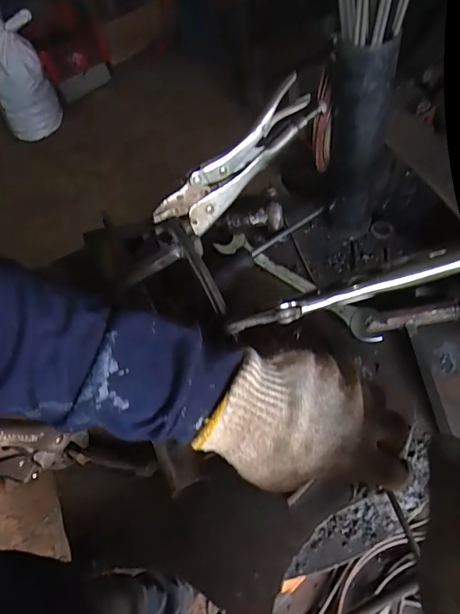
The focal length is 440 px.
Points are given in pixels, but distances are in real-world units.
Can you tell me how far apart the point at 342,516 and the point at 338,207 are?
1.041 ft

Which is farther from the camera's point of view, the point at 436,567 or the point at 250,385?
the point at 250,385

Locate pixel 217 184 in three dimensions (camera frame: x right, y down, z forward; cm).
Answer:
(-1.1, -10.7, 38.2)

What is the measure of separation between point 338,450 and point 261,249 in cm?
26.4

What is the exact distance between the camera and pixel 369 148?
16.74 inches

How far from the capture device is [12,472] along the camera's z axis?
292mm

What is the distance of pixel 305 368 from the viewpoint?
290 mm

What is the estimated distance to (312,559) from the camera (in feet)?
1.106

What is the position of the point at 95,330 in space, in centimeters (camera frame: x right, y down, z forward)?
(-7.4, 1.3, 24.1)

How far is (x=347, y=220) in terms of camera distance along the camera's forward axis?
495mm

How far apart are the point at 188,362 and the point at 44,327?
78mm

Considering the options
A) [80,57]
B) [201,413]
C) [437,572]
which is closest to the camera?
[437,572]

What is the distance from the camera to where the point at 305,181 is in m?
0.633

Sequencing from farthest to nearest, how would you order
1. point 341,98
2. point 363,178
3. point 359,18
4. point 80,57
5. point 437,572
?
point 80,57 → point 363,178 → point 341,98 → point 359,18 → point 437,572

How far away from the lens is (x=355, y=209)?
0.480m

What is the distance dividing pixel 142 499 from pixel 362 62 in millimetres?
400

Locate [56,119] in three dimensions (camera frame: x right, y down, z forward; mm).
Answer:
(-876, -946, 2217)

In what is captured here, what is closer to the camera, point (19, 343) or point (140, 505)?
point (19, 343)

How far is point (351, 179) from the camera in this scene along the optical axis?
0.455 meters

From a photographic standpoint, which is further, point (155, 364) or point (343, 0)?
point (343, 0)

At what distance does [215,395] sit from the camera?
25.4 cm

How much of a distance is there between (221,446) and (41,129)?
2399mm

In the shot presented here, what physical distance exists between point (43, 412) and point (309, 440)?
15.6cm
